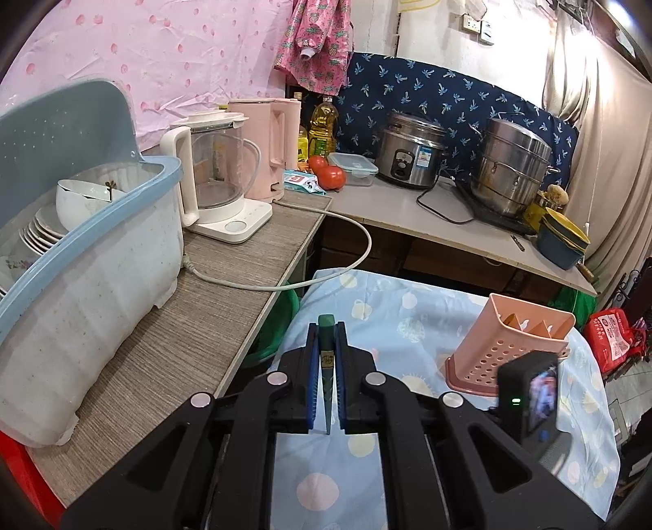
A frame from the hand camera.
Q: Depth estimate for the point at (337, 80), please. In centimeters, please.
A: Roughly 83.3 centimeters.
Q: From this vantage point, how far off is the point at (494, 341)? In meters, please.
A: Roughly 0.242 meters.
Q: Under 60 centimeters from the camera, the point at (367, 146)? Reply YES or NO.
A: NO.
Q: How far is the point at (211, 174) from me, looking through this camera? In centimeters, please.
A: Roughly 38.5 centimeters.
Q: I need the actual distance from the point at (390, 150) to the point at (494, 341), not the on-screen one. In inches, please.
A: Roughly 29.1 inches.
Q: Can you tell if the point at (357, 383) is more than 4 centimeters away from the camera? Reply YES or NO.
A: YES.
